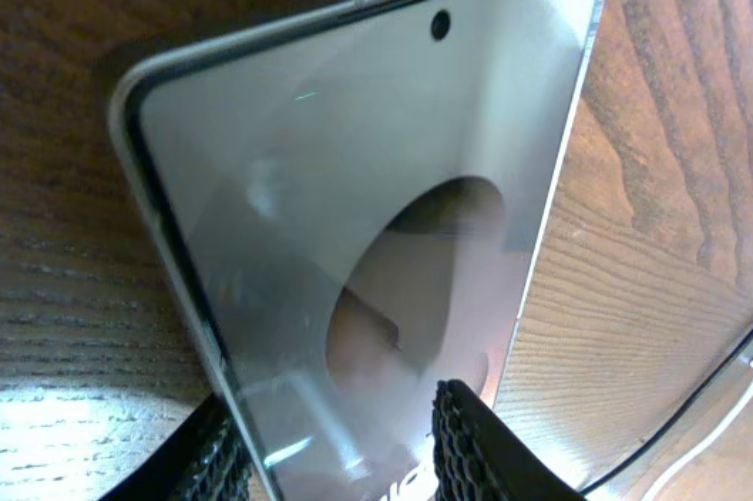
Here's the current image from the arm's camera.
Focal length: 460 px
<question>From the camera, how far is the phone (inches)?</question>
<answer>2.5 inches</answer>
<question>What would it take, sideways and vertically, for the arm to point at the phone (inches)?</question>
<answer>right by 0.0 inches, up by 2.3 inches</answer>
